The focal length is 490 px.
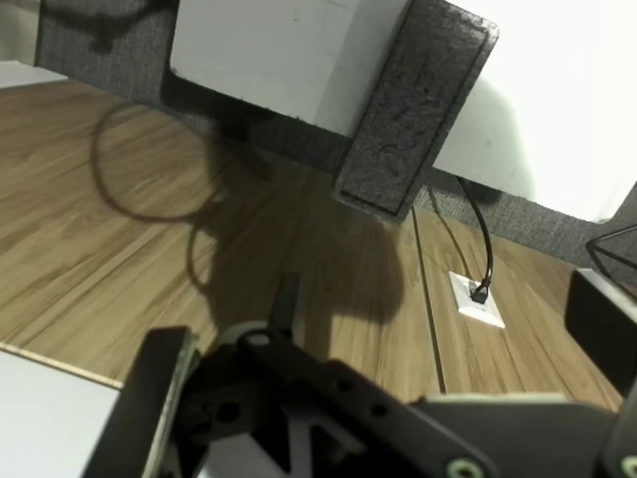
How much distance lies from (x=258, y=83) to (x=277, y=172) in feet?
2.842

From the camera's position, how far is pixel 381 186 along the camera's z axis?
11.93 inches

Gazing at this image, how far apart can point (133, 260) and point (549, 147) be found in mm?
533

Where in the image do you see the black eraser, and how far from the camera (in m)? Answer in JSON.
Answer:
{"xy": [417, 109], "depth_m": 0.284}

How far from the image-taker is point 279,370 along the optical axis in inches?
3.96

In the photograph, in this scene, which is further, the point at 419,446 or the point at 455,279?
the point at 455,279

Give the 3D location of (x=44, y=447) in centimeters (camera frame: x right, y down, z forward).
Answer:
(-21.4, 16.4, 39.8)

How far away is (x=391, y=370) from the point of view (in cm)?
61.4

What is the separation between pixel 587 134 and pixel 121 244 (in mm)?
586

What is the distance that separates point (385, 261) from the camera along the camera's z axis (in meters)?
0.911

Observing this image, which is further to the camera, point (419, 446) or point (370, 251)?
point (370, 251)

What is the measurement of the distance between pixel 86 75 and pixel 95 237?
83.1cm

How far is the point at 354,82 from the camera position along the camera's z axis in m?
0.300

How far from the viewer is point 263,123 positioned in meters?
1.292

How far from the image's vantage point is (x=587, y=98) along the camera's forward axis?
0.281 metres

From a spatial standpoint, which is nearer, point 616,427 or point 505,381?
point 616,427

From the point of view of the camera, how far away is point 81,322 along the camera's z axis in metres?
0.523

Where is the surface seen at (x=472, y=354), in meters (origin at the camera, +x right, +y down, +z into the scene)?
(0.230, 0.172, 0.712)
